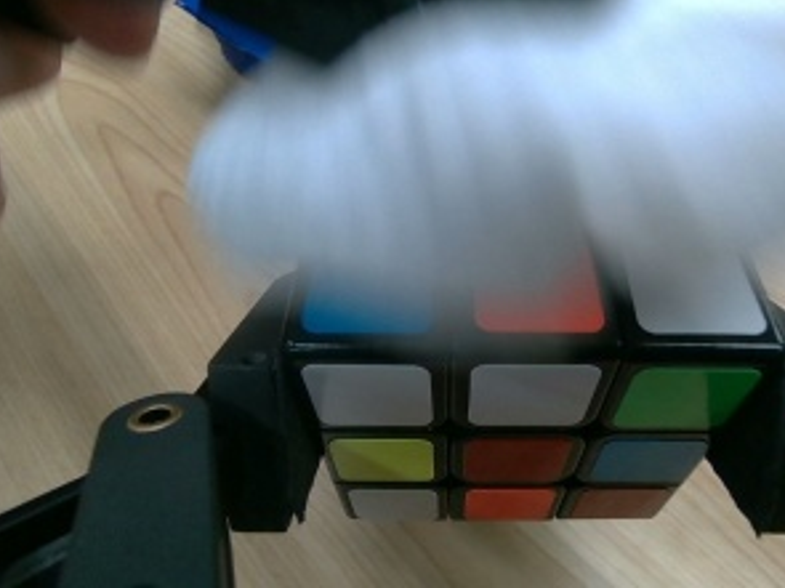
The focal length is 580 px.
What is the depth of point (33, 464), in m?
0.14
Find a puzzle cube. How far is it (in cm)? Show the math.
Position in the image: (520, 416)
Endpoints: (310, 392), (768, 378)
Apparent size = sqrt((768 - 310)^2 + (392 - 378)^2) = 458 px
Actual size ≈ 5.7 cm
Depth = focal length * actual size / apparent size = 580 * 5.7 / 458 = 7.2 cm
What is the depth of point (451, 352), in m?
0.07
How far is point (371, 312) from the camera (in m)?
0.07
